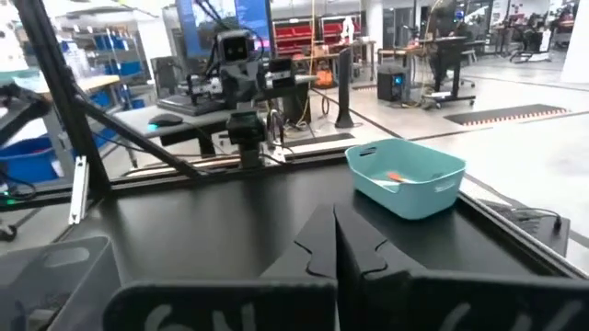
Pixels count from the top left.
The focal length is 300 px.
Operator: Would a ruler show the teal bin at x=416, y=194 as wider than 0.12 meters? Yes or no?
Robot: yes
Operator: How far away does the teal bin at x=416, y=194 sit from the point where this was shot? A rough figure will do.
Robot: I'd estimate 47 centimeters.
